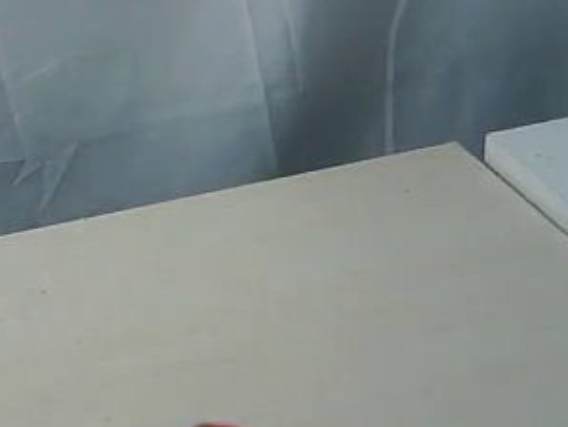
Of the surface at column 420, row 418 and the surface at column 222, row 182, the camera is closer to the surface at column 420, row 418.
The z-distance from the camera to the surface at column 494, row 14 is 88.1 centimetres.
The actual distance between the surface at column 126, row 252 and the surface at column 222, row 182 is close to 20.9 centimetres.
The range from the camera to the surface at column 446, row 227 is 69.9 centimetres.
The depth of the surface at column 126, row 252 is 69.1 centimetres.
A string stretched from the surface at column 420, row 418 to the surface at column 37, row 292 would measure 28.5 centimetres.
